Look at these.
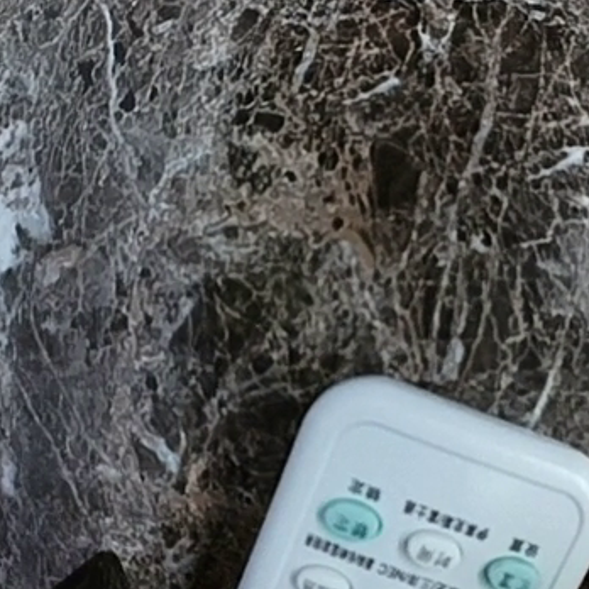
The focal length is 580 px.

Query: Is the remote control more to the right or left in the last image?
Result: right
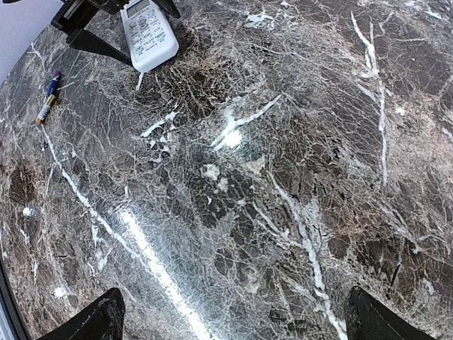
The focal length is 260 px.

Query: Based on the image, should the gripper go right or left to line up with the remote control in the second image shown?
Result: left
